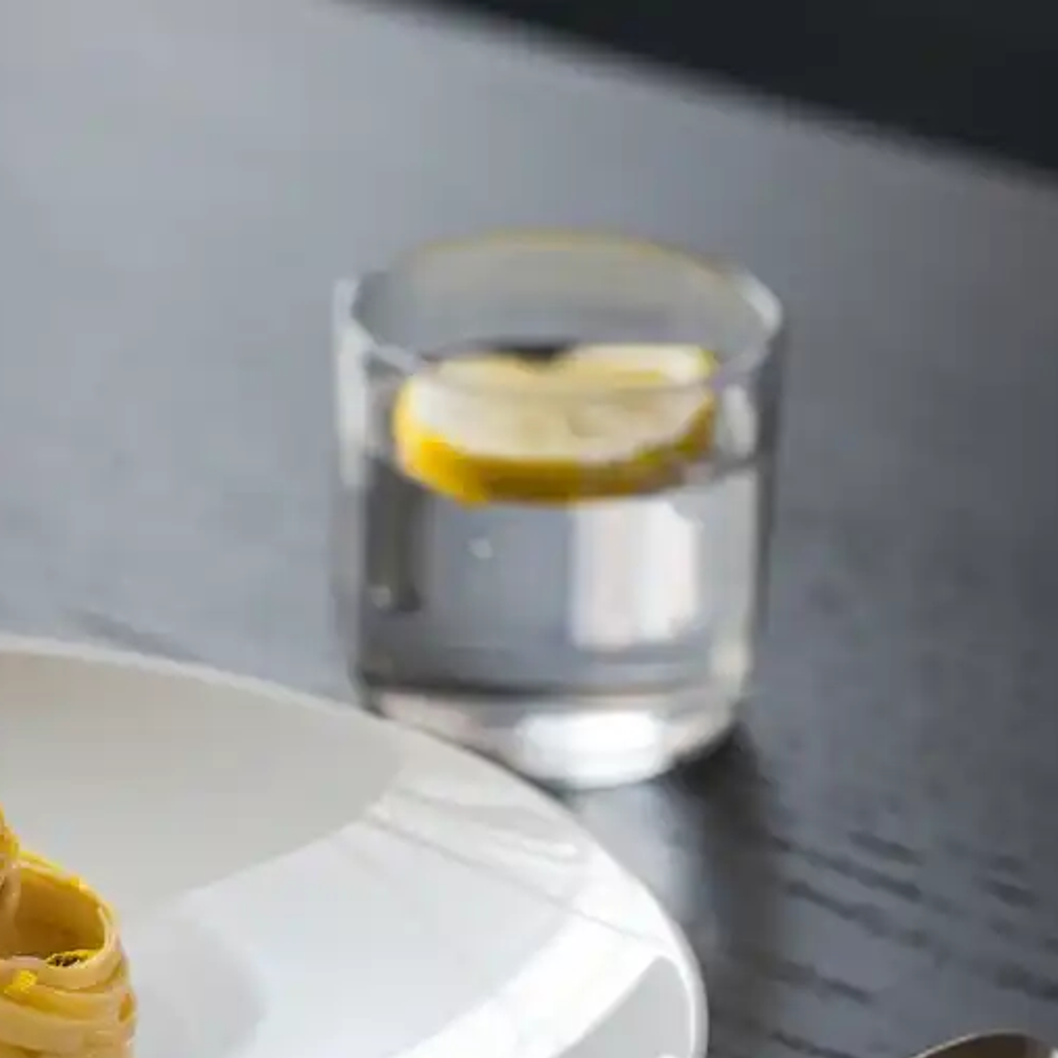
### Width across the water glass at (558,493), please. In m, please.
That'd be about 0.078 metres.

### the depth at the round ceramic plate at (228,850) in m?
Roughly 0.900 metres from the viewpoint.

